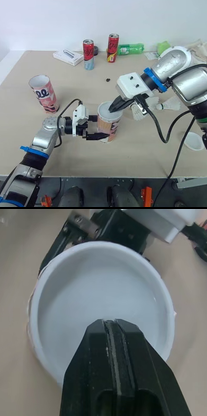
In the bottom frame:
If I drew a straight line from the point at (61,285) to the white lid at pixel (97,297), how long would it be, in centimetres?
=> ~1.9cm
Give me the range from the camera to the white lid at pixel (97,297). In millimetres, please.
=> Approximately 107mm.
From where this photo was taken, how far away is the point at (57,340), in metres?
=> Somewhere near 0.096m.
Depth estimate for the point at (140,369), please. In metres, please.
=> Looks like 0.062m.
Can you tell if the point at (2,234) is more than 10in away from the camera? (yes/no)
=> No.
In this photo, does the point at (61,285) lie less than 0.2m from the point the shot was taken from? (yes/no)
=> Yes.
